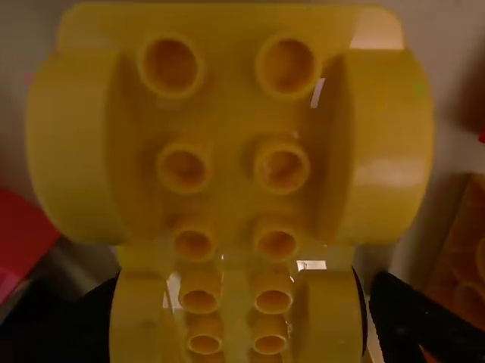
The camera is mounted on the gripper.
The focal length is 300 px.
[request] Determine the lateral and vertical displacement of the end effector required to align it with the yellow block at (x=233, y=113) in the gripper's own frame. [inches]
[reply] Left: 0.1 inches, up: 2.4 inches
